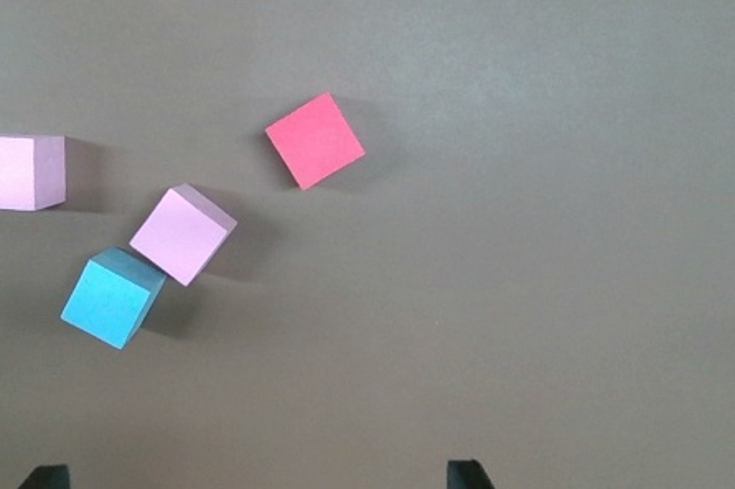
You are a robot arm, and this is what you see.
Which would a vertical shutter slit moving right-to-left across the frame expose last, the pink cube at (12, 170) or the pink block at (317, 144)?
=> The pink cube
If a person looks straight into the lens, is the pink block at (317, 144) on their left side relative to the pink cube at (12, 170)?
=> Yes
